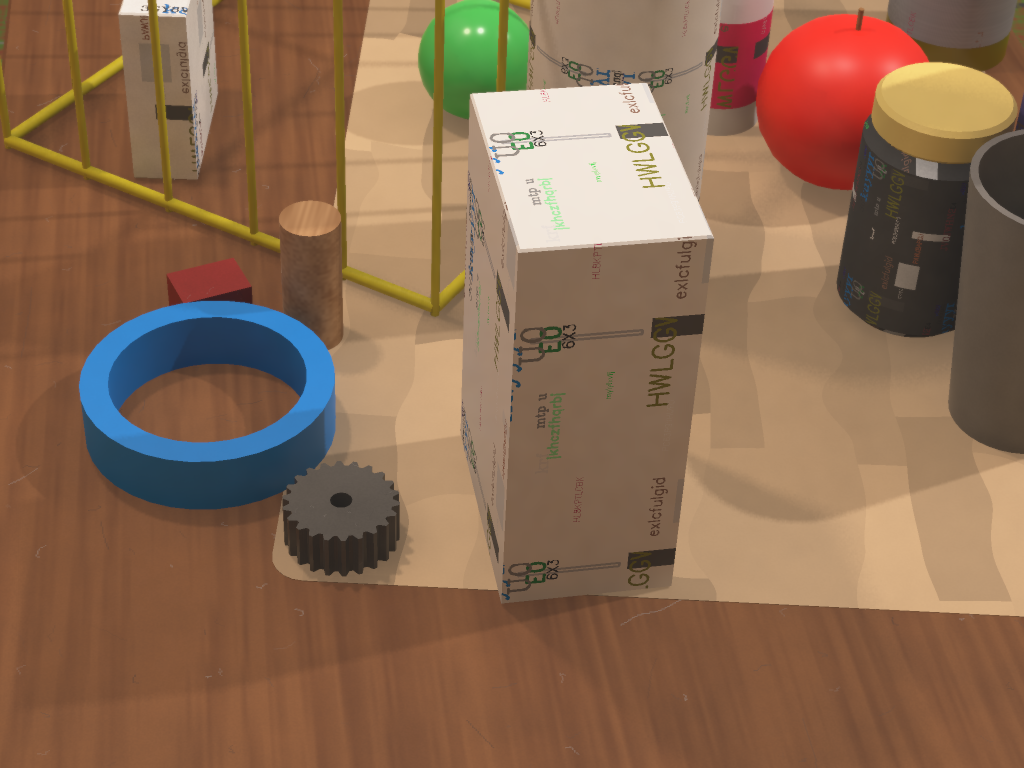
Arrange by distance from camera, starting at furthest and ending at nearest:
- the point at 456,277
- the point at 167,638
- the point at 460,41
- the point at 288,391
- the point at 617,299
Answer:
1. the point at 460,41
2. the point at 456,277
3. the point at 288,391
4. the point at 167,638
5. the point at 617,299

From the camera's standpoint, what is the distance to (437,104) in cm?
79.4

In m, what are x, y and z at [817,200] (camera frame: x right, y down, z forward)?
(0.140, -0.084, 0.939)

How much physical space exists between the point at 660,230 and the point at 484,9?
1.100ft

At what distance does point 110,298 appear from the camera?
2.831ft

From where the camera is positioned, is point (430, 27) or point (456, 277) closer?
point (456, 277)

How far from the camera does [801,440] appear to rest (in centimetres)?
80.8

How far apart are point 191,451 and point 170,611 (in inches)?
2.48

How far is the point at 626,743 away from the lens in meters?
0.686

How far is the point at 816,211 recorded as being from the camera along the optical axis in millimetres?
932

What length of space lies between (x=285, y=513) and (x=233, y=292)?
0.435 feet

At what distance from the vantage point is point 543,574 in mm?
726

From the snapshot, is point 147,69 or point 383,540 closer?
point 383,540

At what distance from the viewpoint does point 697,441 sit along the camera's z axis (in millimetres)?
805

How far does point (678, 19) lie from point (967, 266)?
0.475ft

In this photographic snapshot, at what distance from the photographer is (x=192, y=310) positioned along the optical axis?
81.9 cm

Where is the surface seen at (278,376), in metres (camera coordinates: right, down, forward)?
(-0.094, -0.003, 0.825)
